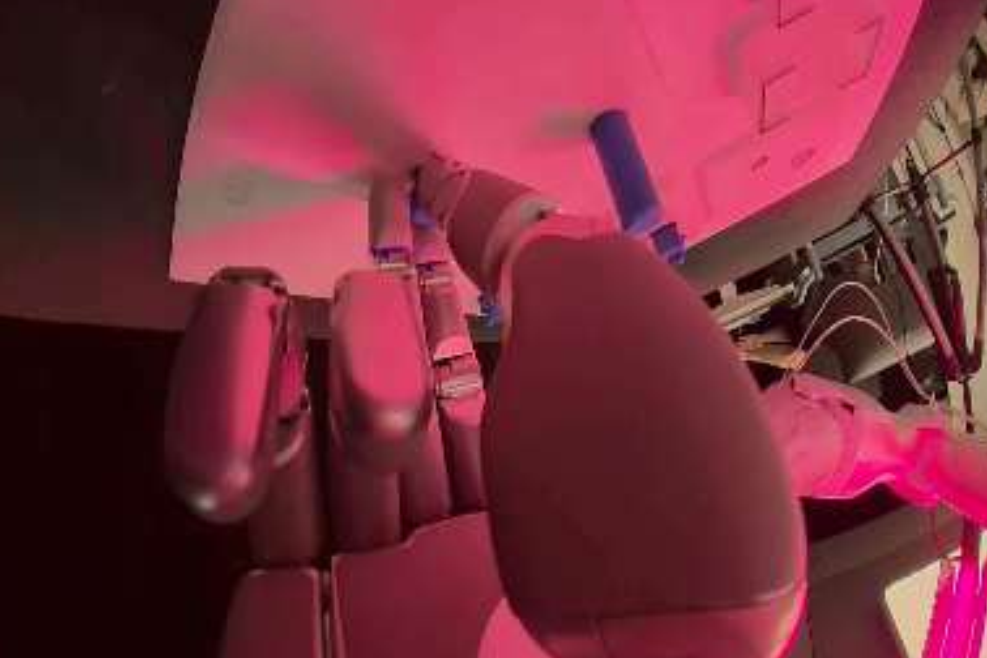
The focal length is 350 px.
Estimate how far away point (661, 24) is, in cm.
10.5
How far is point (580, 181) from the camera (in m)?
0.181
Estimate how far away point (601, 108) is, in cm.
13.8
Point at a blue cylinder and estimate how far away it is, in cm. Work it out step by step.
Location: (622, 160)
Edges: (605, 112), (647, 233)
Size in pixels = sqrt((647 - 605)**2 + (233 - 112)**2) = 128 px
Real size ~ 4.3 cm
Distance = focal length * real size / size in pixels = 350 * 4.3 / 128 = 11.8 cm
